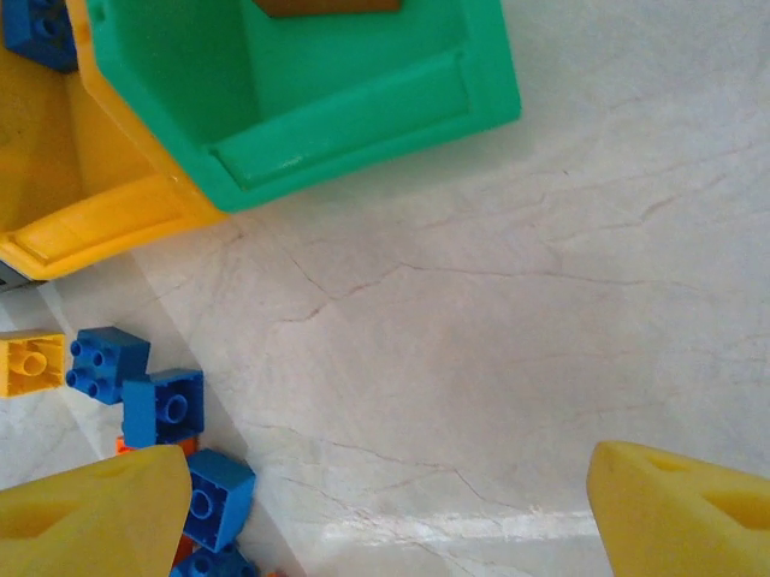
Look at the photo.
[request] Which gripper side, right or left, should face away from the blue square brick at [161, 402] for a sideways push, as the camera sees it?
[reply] right
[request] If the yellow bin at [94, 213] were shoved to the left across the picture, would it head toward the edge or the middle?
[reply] the edge
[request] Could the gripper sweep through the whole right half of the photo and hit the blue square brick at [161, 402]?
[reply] no
